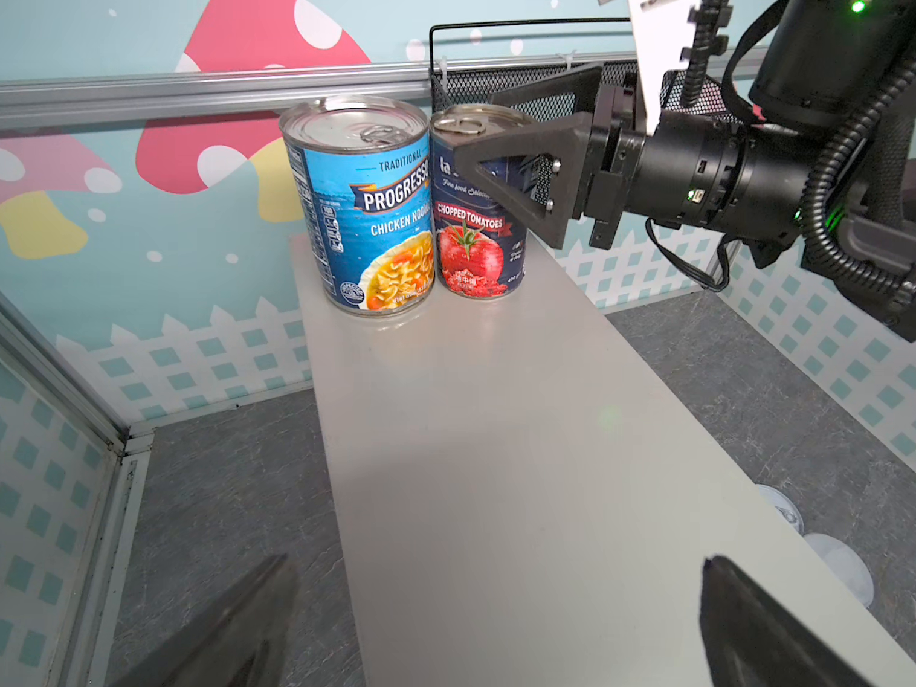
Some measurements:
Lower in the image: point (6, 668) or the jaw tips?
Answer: point (6, 668)
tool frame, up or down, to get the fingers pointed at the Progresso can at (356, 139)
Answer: up
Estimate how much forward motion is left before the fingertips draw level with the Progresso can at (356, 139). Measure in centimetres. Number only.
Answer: 18.9
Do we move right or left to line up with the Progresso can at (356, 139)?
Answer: left
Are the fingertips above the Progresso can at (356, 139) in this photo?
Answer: no
